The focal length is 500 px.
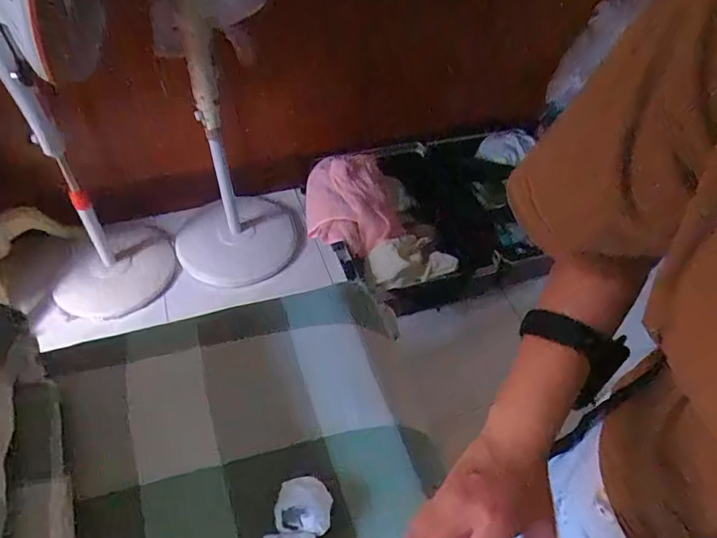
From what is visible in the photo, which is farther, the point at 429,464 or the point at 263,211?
the point at 263,211

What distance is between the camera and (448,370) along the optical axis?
1323 millimetres

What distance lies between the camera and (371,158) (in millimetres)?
1596

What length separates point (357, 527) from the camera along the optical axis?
707 millimetres

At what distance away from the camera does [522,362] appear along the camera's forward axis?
16.25 inches

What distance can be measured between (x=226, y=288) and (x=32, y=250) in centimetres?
61.9

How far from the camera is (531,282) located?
149.8 cm

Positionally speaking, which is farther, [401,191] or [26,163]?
[401,191]

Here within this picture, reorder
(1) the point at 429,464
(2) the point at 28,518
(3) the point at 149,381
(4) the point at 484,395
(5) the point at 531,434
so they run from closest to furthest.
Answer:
1. (5) the point at 531,434
2. (2) the point at 28,518
3. (3) the point at 149,381
4. (1) the point at 429,464
5. (4) the point at 484,395

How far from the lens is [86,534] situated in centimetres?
67.6

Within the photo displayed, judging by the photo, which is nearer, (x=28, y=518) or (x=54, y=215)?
(x=28, y=518)

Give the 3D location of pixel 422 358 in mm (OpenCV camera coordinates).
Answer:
(168, 236, 1315)

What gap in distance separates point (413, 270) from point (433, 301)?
111 mm

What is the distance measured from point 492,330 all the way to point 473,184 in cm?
56.9

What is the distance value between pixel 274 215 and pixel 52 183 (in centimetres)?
66.4

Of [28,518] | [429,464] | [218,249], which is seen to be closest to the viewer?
[28,518]

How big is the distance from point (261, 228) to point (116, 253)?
1.515ft

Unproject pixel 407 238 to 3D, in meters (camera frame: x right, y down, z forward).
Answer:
(0.151, -0.094, 1.557)

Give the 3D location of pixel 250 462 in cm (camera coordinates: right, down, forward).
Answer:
(-16.0, 28.5, 74.1)

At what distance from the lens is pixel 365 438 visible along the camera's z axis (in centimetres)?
78.9

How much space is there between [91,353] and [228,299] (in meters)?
0.793

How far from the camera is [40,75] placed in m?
1.054

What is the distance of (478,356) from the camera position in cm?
135.6
